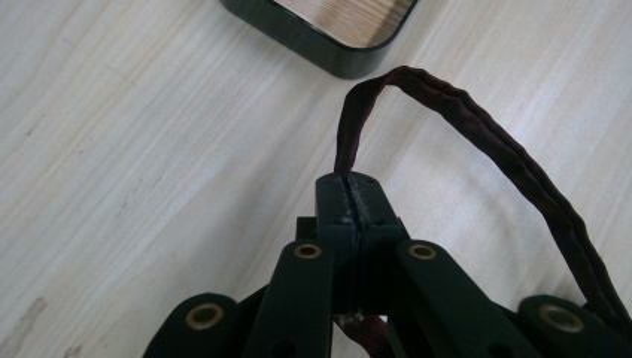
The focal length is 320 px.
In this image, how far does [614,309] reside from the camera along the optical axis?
14.3 centimetres

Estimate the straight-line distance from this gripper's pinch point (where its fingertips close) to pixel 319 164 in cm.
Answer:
4.9

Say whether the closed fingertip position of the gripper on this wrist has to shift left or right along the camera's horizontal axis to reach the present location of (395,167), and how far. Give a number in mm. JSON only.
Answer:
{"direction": "right", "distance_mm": 30}

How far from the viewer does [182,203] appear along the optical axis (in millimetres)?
154

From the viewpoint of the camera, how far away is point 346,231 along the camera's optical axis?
82mm

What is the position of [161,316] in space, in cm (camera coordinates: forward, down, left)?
(14.8, 6.3, 7.1)

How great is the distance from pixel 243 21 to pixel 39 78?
0.338ft

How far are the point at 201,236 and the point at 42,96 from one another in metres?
0.104

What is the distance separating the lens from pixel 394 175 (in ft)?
0.529

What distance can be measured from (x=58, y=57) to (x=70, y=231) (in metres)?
0.086

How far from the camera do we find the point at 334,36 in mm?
158

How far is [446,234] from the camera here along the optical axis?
0.523ft

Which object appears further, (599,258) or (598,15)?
(598,15)

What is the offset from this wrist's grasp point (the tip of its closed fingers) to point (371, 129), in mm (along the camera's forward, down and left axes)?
(50, -33, -18)

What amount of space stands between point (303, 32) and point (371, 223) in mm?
97

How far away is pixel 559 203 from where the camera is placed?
157 mm

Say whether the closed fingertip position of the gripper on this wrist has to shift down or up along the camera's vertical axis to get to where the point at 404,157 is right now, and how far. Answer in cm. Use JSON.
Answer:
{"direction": "up", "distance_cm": 1.8}

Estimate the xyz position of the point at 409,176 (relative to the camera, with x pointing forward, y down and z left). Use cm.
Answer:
(16.2, -0.1, -4.6)

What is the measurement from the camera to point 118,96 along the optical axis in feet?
0.517

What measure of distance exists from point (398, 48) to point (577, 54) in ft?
0.323

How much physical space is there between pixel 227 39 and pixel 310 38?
1.91 inches

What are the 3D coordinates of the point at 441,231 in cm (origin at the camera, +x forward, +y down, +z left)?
(15.9, 2.6, -6.2)

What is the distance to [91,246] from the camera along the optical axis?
14.9 centimetres

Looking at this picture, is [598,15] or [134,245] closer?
[134,245]
